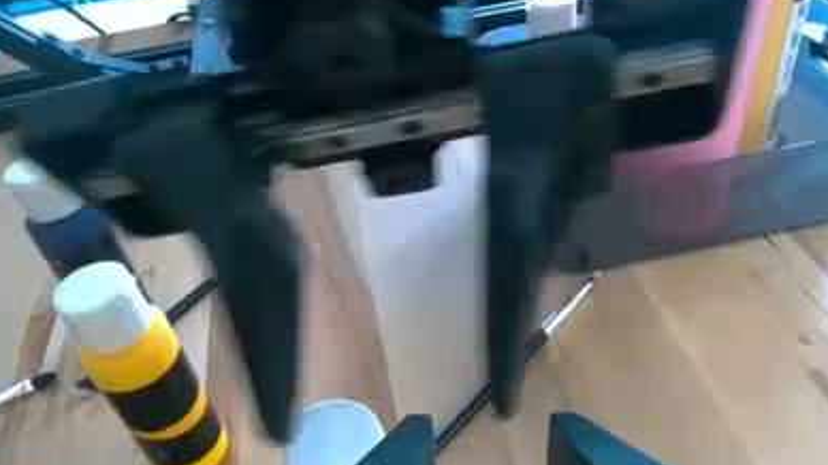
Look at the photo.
If this photo were printed and then turned round through a full circle, which side would the yellow-and-black bottle at (148, 372) be on, left or right?
left
To centre the yellow-and-black bottle at (148, 372) in view, should the wrist camera pan right or left?
left
